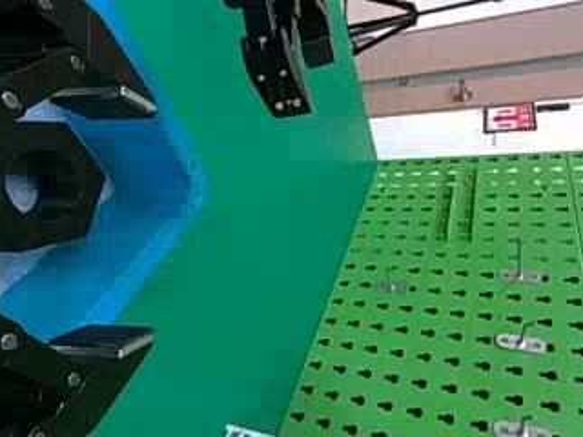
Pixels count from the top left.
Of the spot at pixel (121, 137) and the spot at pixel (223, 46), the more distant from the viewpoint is the spot at pixel (223, 46).
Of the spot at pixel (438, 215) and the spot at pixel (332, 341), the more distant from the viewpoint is the spot at pixel (438, 215).
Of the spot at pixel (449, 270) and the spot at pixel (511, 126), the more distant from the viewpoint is the spot at pixel (511, 126).
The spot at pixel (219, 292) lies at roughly 0.545 m from the camera.
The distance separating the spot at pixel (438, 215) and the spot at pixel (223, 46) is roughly 0.629 m.
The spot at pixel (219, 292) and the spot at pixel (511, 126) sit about 1.215 m from each other.
